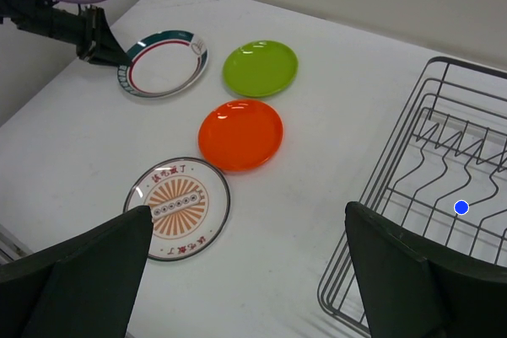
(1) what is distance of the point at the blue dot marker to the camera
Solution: 0.481 m
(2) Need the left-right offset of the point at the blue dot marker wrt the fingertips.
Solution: right by 0.299 m
